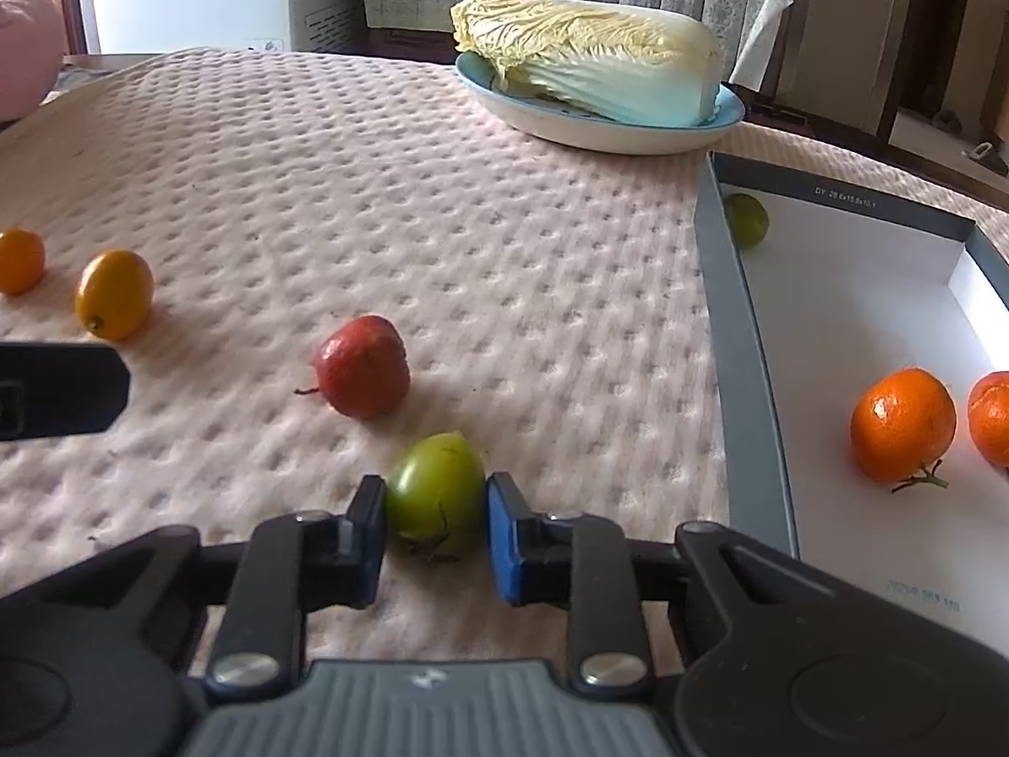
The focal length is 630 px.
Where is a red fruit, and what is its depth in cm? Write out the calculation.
Location: (362, 375)
Edges: (351, 321), (371, 417)
Size in the image = √((371 - 351)² + (417 - 321)²) = 98 px
Physical size ≈ 3.1 cm
Depth = focal length × physical size / size in the image = 630 × 3.1 / 98 = 19.9 cm
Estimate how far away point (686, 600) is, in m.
0.080
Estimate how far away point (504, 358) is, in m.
0.226
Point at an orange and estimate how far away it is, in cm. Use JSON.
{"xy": [902, 424], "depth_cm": 15.4}
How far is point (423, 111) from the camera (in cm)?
42.0
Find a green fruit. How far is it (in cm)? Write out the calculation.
Location: (438, 486)
Edges: (436, 435), (436, 544)
Size in the image = 544 - 435 = 109 px
Physical size ≈ 2.7 cm
Depth = focal length × physical size / size in the image = 630 × 2.7 / 109 = 15.6 cm
